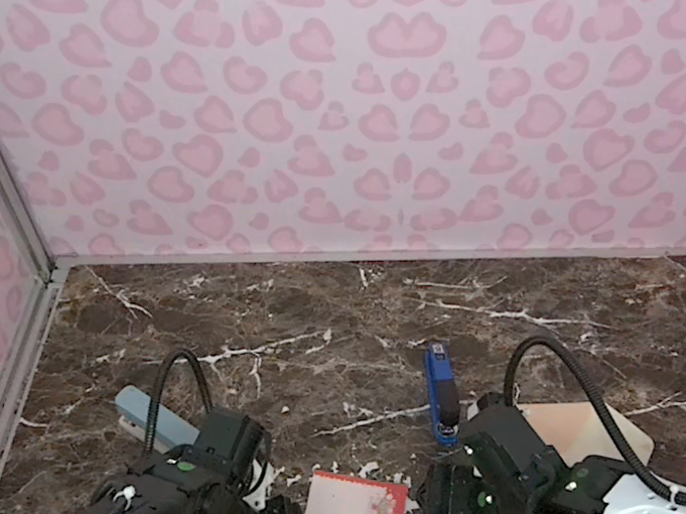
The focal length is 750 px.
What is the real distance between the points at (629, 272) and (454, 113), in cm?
39.2
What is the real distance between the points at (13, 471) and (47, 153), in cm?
46.0
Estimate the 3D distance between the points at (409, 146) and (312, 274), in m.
0.256
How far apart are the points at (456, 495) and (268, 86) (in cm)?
61.0
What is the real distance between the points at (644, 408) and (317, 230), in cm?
56.8
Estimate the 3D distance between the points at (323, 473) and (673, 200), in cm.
70.2
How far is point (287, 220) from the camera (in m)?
1.211
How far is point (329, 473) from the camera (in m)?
0.982
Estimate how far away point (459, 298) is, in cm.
118.2
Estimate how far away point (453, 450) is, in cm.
100.6
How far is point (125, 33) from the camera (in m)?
0.981
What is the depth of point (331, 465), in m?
0.989
